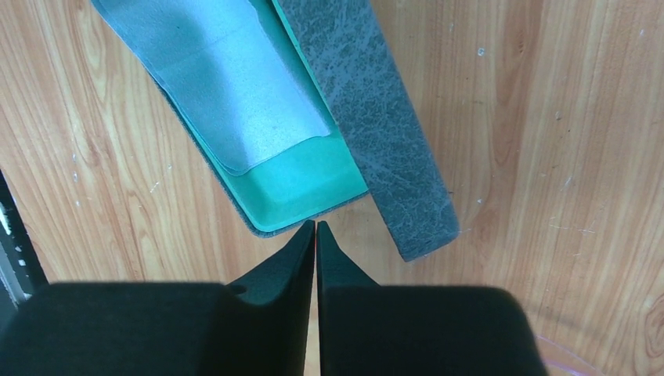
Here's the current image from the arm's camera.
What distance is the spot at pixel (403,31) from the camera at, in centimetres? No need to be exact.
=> 14 centimetres.
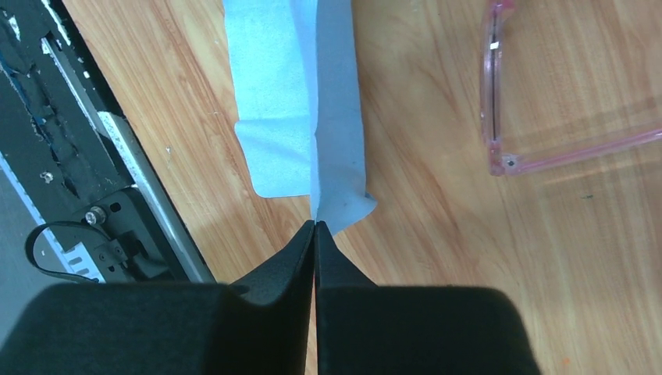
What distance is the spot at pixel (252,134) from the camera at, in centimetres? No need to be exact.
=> 20 centimetres.
